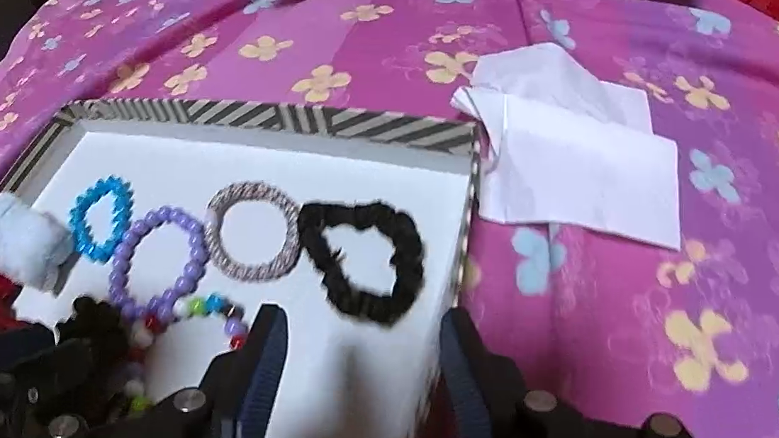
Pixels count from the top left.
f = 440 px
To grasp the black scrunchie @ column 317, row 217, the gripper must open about 5.0 centimeters.
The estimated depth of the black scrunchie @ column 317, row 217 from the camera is 21.2 centimeters.
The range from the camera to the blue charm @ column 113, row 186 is 26.3 centimeters.
